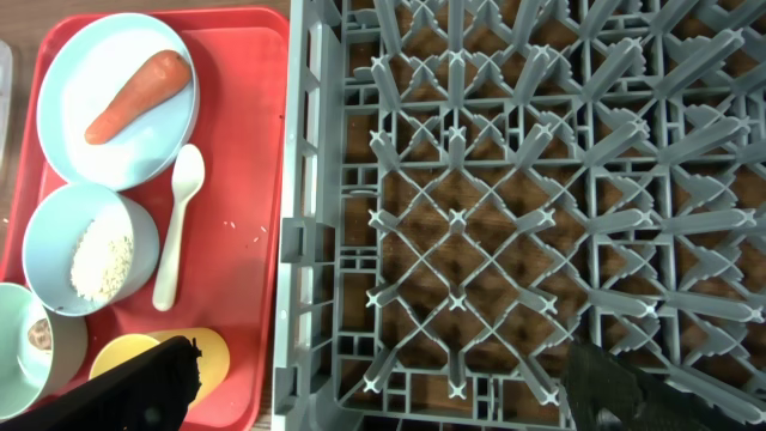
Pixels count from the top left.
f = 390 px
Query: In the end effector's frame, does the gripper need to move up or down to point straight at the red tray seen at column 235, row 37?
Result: up
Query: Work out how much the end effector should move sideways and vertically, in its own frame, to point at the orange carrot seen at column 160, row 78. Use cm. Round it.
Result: 21 centimeters to the left; 4 centimeters up
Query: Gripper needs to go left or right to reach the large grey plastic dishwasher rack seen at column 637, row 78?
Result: right
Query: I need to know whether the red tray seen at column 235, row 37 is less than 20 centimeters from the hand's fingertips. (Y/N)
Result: N
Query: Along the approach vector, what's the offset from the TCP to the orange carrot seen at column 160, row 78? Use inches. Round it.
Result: roughly 12 inches
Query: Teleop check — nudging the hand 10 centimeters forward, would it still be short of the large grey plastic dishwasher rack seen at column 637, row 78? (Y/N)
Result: Y
